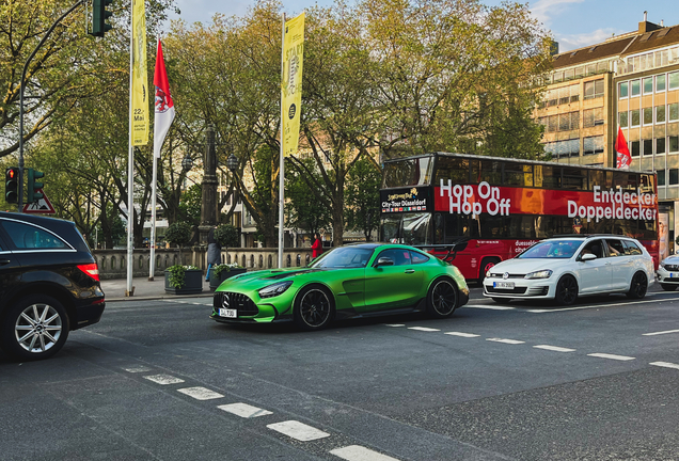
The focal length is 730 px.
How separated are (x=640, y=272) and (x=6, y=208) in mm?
59278

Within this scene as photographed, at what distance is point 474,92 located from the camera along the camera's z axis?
106ft

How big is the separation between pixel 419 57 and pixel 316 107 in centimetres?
577

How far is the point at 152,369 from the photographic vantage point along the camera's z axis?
753 centimetres

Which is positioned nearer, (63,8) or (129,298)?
(129,298)

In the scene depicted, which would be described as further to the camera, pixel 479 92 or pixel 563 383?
pixel 479 92

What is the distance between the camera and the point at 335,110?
34000 mm

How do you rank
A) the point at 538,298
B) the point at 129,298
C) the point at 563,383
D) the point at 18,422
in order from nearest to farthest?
the point at 18,422 → the point at 563,383 → the point at 538,298 → the point at 129,298

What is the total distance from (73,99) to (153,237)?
8.56 metres

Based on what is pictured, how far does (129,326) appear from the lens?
11.8 m

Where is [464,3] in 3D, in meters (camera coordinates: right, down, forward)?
(5.63, -10.19, 32.75)

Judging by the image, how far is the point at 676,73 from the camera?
5969cm

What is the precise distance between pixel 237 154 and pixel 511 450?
121 feet

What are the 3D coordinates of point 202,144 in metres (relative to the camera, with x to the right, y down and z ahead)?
(-7.70, -4.83, 40.94)

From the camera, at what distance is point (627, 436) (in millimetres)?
5004

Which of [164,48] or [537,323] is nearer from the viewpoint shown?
[537,323]

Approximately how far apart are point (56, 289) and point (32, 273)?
36 cm

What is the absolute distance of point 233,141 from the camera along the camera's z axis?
40.0 m

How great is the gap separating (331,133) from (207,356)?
28050 mm

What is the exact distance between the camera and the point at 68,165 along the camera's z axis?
1839 inches

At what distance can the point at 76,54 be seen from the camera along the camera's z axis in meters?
25.8

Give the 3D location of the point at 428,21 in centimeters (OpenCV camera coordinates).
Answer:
(390, -913, 3189)

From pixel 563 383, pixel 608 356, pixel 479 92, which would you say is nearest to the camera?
pixel 563 383
